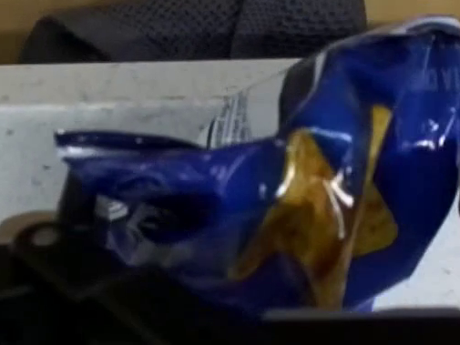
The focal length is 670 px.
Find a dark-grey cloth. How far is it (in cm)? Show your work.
Position in the image: (266, 15)
Edges: (34, 27), (365, 8)
Apparent size = sqrt((365 - 34)**2 + (27 - 8)**2) = 332 px
True size ~ 16.1 cm
Distance from the camera = focal length * true size / apparent size = 670 * 16.1 / 332 = 32.5 cm
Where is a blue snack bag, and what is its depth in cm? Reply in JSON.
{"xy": [311, 189], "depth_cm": 13.5}
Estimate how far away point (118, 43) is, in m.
0.312
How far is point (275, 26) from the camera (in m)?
0.312
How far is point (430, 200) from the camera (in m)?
0.151
